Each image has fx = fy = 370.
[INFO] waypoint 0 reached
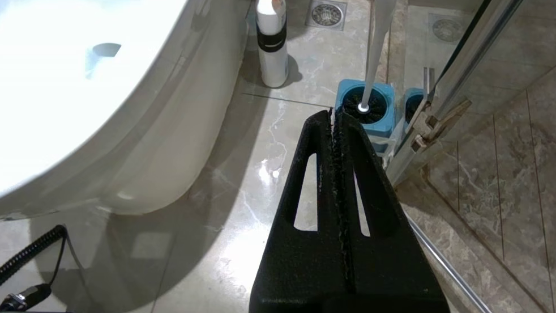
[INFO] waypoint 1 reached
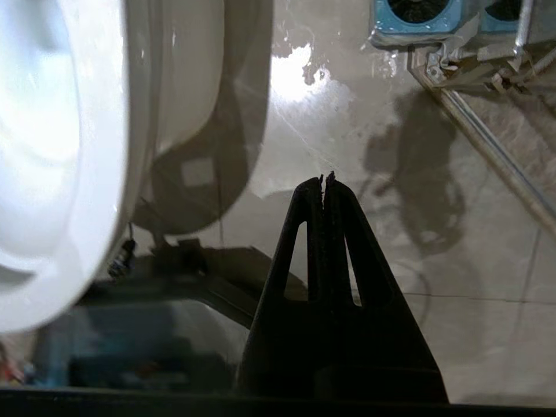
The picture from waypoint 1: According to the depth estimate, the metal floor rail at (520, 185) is 59.2 cm from the camera.
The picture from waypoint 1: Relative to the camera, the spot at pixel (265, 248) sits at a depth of 76.2 cm.
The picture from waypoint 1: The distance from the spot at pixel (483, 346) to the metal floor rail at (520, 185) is 32.8 cm.
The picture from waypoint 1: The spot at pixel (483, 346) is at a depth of 70.7 cm.
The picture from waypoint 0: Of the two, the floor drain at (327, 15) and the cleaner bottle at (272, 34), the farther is the floor drain.
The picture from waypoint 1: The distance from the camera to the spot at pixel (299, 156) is 69.6 cm.
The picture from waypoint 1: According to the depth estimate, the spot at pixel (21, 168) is 46.8 cm from the camera.
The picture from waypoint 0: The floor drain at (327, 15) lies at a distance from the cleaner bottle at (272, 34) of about 32.4 cm.
